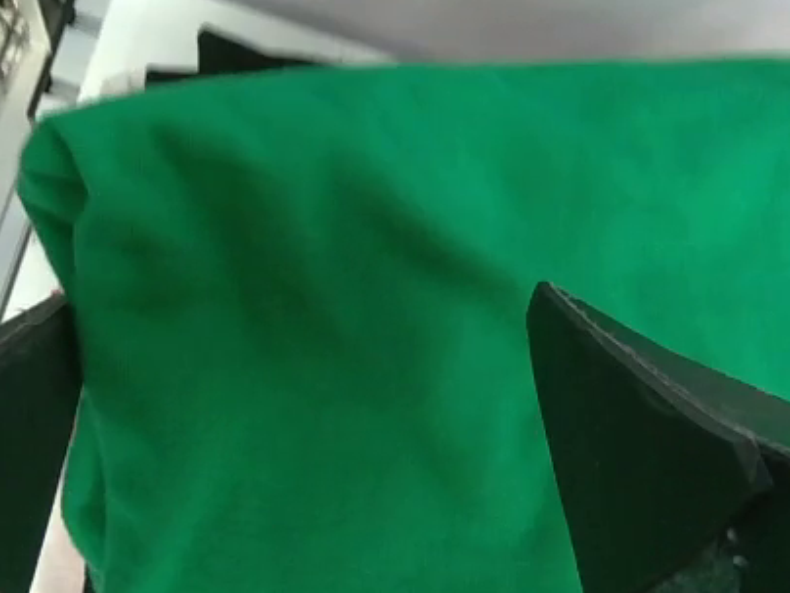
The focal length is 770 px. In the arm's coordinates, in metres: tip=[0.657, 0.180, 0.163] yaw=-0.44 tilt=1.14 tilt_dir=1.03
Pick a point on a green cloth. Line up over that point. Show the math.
Green cloth: pixel (300, 259)
Going straight down, the gripper lands at: (290, 319)
Gap right in the image ~ 0.002 m
Gap up in the image ~ 0.013 m
Image right, in the arm's axes = (cos(yaw), sin(yaw)) = (cos(-0.44), sin(-0.44)) = (0.905, -0.426)
Image up, in the arm's axes = (-sin(yaw), cos(yaw)) = (0.426, 0.905)
Move = gap right * image right + gap up * image up = 0.002 * (0.905, -0.426) + 0.013 * (0.426, 0.905) = (0.007, 0.011) m
Target = tip + move = (0.657, 0.180) + (0.007, 0.011) = (0.664, 0.191) m
Length of the move = sqrt(0.007**2 + 0.011**2) = 0.013 m
Lined up to begin with (within 0.02 m)? 0.013 < 0.02, so yes
